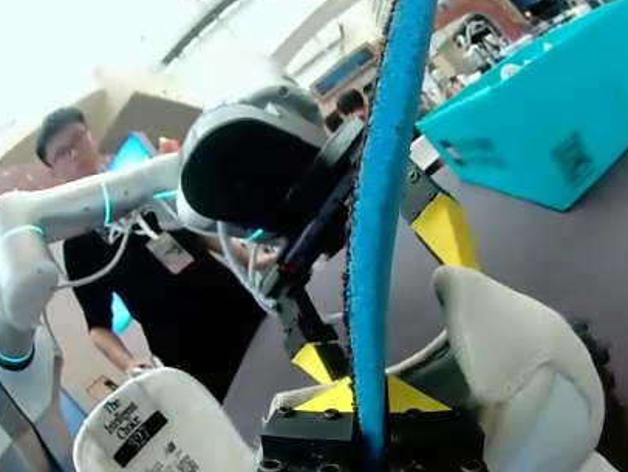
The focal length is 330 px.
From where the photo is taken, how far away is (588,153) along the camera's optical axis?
0.224 metres

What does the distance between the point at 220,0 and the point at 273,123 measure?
772.8 cm

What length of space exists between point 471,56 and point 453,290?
5.342 metres

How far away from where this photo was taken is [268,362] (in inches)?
23.23

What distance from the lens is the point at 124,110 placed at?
526.5 cm

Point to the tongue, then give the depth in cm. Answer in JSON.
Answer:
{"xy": [143, 451], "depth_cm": 11.7}

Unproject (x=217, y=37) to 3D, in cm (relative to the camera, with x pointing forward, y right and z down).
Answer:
(627.8, -241.4, -450.8)

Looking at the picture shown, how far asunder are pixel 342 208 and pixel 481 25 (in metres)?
6.377

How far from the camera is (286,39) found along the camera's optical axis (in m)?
6.292

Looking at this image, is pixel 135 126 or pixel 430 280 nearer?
pixel 430 280

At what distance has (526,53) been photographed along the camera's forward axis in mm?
470

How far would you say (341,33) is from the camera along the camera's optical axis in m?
6.248

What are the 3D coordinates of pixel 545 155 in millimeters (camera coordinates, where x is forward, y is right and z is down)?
(235, 205, -79)

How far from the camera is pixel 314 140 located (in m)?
0.195

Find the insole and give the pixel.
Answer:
(389, 172)

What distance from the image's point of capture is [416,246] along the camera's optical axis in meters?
0.496

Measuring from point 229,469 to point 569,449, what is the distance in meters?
0.150

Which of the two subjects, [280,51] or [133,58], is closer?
[133,58]
